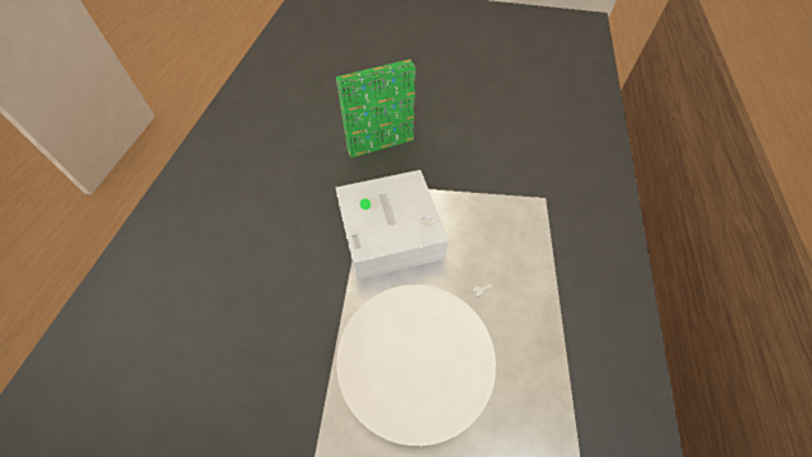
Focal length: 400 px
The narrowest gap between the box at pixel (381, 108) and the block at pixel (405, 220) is 14.3 centimetres.
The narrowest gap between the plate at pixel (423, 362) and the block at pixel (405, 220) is 4.5 centimetres.
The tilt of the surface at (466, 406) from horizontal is 20 deg.
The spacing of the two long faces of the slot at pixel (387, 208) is 1.8 centimetres.
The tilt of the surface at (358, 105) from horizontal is 90 deg.
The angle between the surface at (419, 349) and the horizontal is 0 deg.
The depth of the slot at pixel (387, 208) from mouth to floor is 0.5 centimetres.
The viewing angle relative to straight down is 34 deg.
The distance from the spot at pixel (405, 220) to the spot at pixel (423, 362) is 26.8 centimetres.
